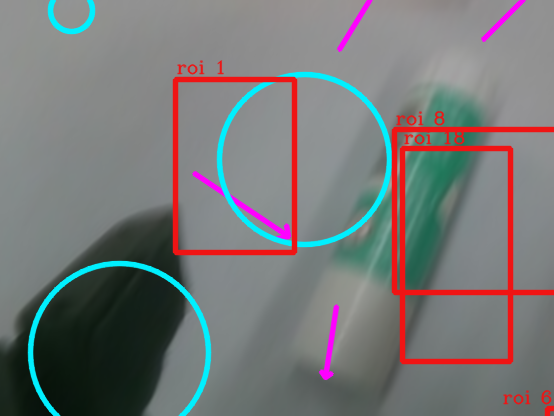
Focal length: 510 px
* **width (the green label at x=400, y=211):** 2 cm
